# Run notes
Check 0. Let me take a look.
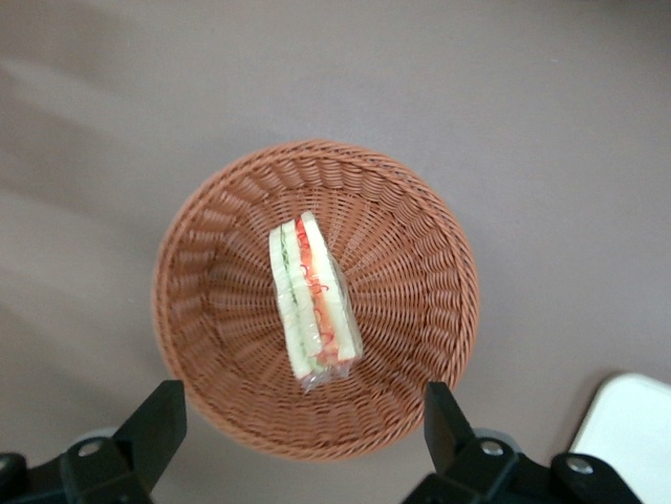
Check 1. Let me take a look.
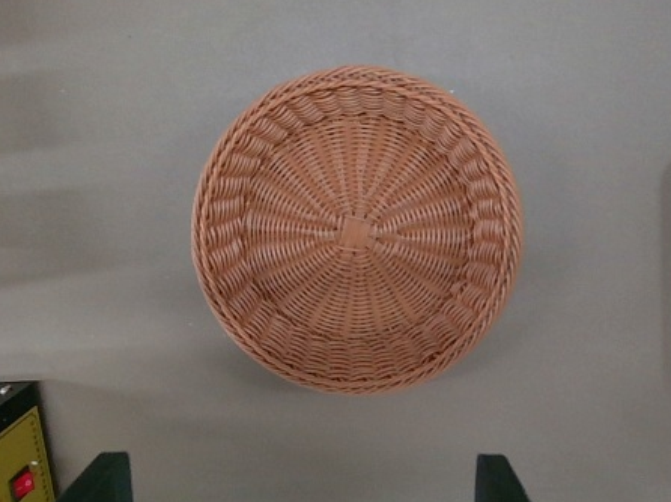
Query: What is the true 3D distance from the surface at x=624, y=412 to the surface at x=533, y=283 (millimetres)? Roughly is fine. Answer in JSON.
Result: {"result_mm": 172}
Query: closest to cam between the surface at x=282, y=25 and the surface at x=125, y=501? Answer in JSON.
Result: {"result": "surface at x=125, y=501"}
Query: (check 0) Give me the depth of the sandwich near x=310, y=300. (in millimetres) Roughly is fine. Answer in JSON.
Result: {"result_mm": 313}
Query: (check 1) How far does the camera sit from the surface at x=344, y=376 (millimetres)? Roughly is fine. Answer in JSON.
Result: {"result_mm": 547}
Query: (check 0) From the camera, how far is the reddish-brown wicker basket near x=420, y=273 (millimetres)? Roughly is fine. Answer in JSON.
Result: {"result_mm": 401}
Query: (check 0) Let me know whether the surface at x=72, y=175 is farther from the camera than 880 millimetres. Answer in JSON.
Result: {"result": false}
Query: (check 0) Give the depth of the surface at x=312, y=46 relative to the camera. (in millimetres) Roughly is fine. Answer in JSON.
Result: {"result_mm": 389}
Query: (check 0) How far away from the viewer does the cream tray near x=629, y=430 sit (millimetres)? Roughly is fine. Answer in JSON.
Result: {"result_mm": 430}
